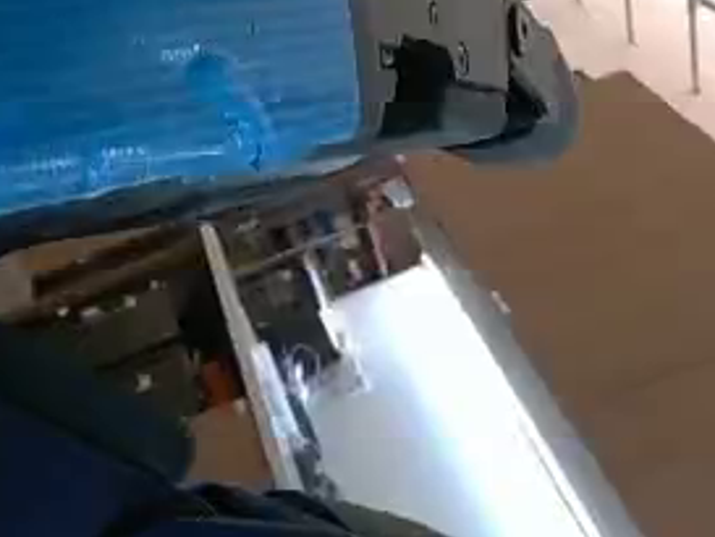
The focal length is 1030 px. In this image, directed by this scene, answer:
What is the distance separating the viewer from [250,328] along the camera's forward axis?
3167 mm

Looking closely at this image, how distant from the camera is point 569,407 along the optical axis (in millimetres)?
2794

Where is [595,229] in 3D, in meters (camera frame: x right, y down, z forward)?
(0.775, -0.124, 3.343)

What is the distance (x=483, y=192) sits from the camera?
3.648 meters

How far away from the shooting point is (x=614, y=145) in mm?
3659

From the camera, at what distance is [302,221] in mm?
3834

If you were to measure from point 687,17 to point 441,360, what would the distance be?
6.676ft

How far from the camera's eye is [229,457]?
2.631 m

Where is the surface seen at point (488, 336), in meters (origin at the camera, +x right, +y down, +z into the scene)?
(0.416, 0.219, 3.242)

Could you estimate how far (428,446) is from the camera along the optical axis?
3026mm

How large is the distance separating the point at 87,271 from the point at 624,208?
1.838 meters

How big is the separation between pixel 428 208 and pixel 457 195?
11.2 centimetres

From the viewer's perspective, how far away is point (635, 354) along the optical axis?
2.877 m

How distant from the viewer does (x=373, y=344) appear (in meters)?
3.437

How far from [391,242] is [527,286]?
675mm

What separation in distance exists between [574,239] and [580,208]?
0.159 meters

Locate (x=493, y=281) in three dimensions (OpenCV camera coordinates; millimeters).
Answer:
(433, 45, 3260)
